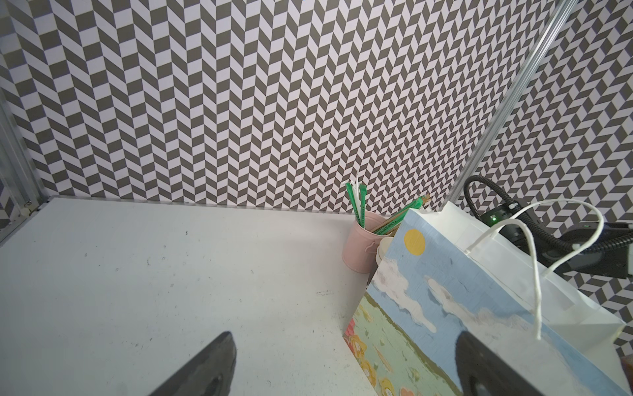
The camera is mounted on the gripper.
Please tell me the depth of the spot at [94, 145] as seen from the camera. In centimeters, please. Around 46.3 cm.
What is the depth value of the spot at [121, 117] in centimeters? Around 45.4 cm.
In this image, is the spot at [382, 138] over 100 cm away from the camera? No.
